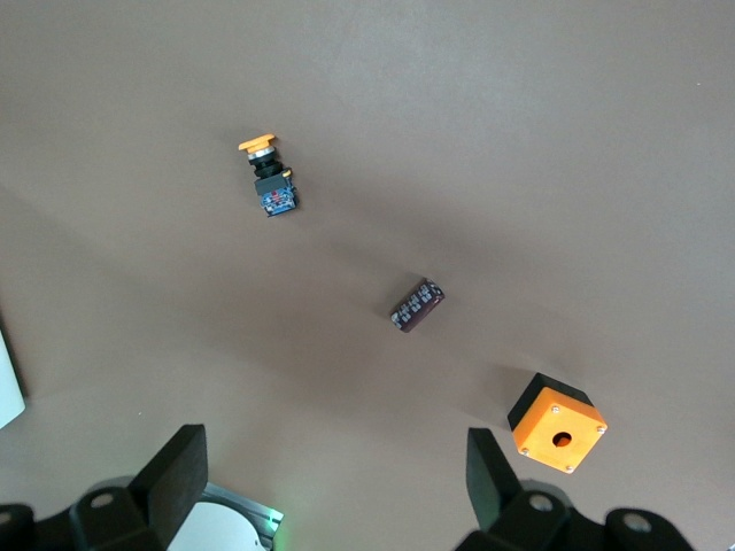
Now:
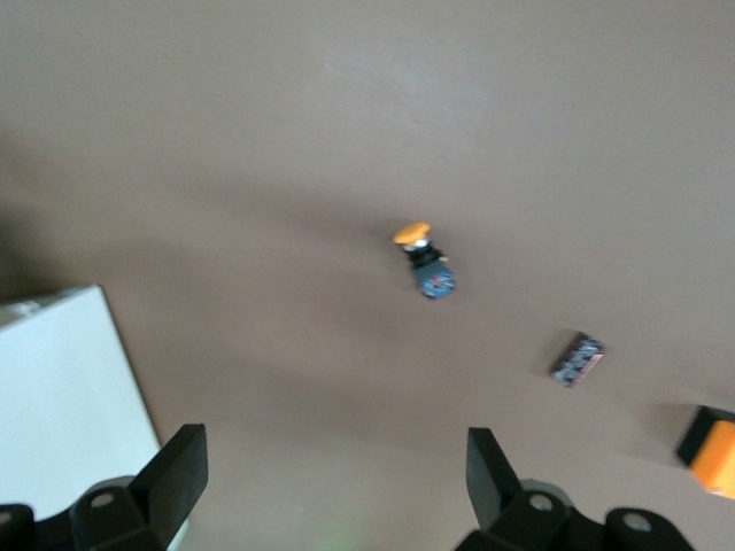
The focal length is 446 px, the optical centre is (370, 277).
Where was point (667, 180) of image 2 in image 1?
[526, 131]
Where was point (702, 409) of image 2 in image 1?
[536, 376]
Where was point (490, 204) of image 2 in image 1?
[343, 126]
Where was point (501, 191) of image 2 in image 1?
[355, 113]
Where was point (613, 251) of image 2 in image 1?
[465, 198]
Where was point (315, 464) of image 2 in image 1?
[155, 370]
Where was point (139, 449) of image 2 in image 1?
out of view
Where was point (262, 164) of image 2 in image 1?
[112, 43]
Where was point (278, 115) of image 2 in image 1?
out of view
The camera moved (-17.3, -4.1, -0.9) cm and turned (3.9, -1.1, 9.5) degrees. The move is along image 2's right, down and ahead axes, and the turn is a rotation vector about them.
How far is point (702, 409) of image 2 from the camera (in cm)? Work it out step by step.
Match in image 1: (536, 376)
Lens distortion: small
With the camera's turn undone = (536, 376) rotated by (-3.9, 1.1, -9.5) degrees = (565, 379)
Parallax in x = 565 - 702 = -137 px
Pixels from centre = 565 - 370 = 195 px
Depth = (focal length * move right - pixels from centre * move ahead) / parallax = (446 * (-17.3) - 195 * (-0.9)) / (-137) = (-7715.8 - (-175.5)) / (-137) = -7540.3 / (-137) = 55.0 cm
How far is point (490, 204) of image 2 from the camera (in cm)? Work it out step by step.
Match in image 1: (343, 126)
Lens distortion: small
With the camera's turn undone = (343, 126) rotated by (-3.9, 1.1, -9.5) degrees = (330, 165)
Parallax in x = 330 - 490 = -160 px
Pixels from centre = 330 - 370 = -40 px
Depth = (focal length * move right - pixels from centre * move ahead) / parallax = (446 * (-17.3) - (-40) * (-0.9)) / (-160) = (-7715.8 - 36) / (-160) = -7751.8 / (-160) = 48.4 cm
